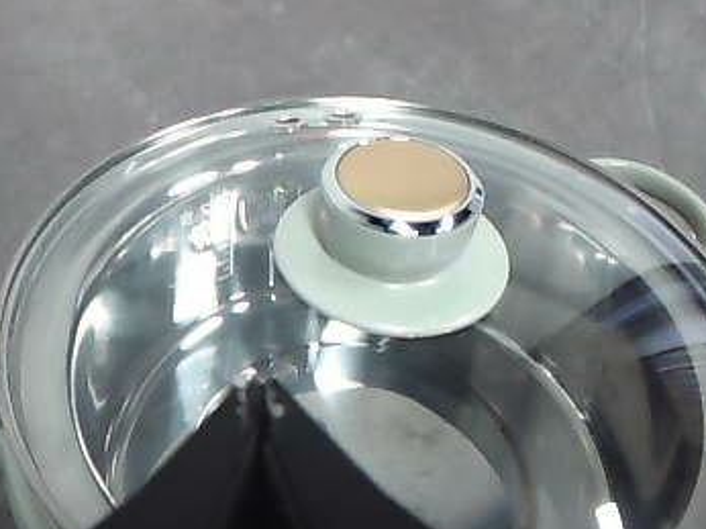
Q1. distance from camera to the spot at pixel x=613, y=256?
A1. Approximately 35.3 centimeters.

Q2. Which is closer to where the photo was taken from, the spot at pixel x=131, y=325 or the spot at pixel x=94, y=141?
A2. The spot at pixel x=131, y=325.

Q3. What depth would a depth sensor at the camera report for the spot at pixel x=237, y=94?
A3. Approximately 63.6 centimeters.

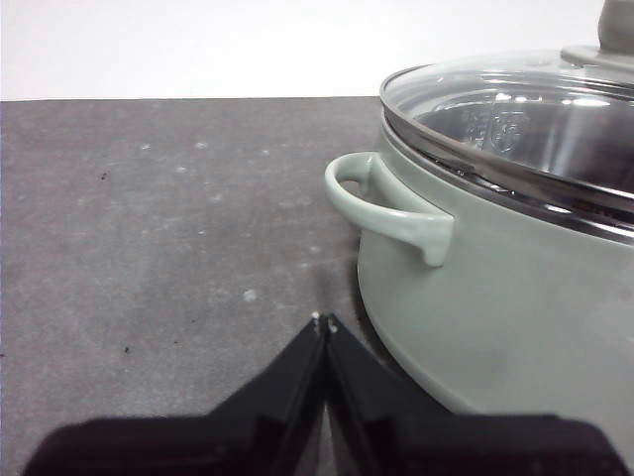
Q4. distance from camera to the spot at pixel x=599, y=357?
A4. Approximately 16.9 centimeters.

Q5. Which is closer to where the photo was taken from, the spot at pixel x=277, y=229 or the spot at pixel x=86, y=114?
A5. The spot at pixel x=277, y=229.

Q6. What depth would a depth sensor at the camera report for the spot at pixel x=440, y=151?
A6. Approximately 18.4 centimeters.

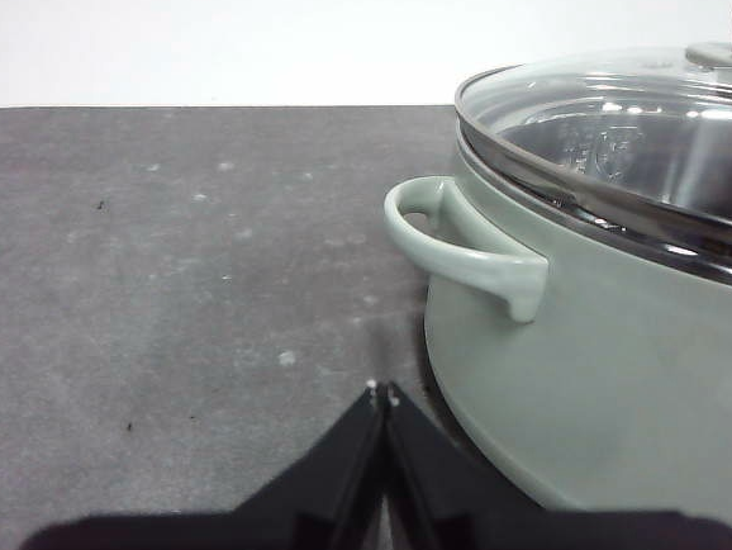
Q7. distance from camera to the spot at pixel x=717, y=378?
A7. Approximately 16.1 centimeters.

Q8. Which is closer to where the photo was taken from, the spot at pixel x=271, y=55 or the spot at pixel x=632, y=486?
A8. The spot at pixel x=632, y=486.

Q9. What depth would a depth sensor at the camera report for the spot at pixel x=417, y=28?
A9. Approximately 72.1 centimeters.

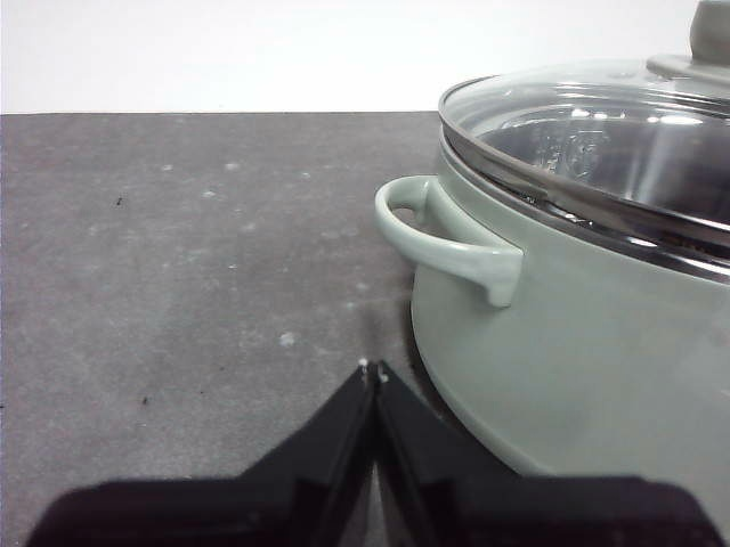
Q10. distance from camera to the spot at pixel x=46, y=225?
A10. Approximately 42.9 centimeters.

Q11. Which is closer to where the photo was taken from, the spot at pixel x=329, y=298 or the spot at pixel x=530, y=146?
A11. The spot at pixel x=530, y=146.

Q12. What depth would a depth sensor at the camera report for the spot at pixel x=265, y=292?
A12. Approximately 36.4 centimeters.

